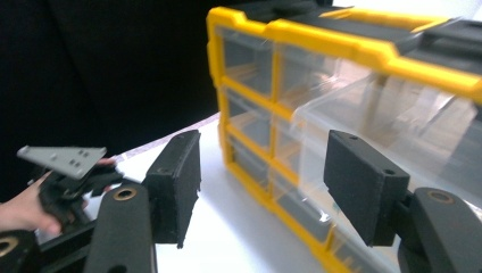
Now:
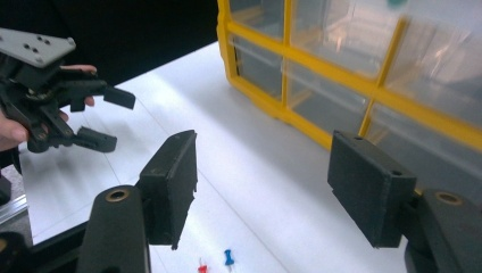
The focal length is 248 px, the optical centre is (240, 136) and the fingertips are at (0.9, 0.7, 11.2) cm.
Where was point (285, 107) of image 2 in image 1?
[271, 199]
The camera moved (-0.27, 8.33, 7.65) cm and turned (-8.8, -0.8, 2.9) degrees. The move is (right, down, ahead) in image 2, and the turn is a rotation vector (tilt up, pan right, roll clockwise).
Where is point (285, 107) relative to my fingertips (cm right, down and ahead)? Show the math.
Match in image 1: (271, 199)
Lens distortion: small
Without the rotation = (271, 199) rotated by (8.8, 0.8, -2.9) degrees = (276, 158)
Disparity in y = 158 - 107 = 51 px
Pixels from centre = 158 - 136 = 22 px
Depth = (focal length * move down - pixels from centre * move ahead) / disparity = (248 * 8.33 - 22 * 7.65) / 51 = (2065.84 - 168.3) / 51 = 1897.54 / 51 = 37.2 cm
Right of the camera = (x - centre x) * depth / focal length = (285 - 240) * 37.2 / 248 = 6.8 cm
Down from the camera = (y - centre y) * depth / focal length = (107 - 136) * 37.2 / 248 = -4.4 cm
From the fingertips = (right, down, depth) - fingertips = (6.8, -4.4, 37.2) - (0.9, 0.7, 11.2) = (5.9, -5.1, 26.0) cm
Between the fingers? no
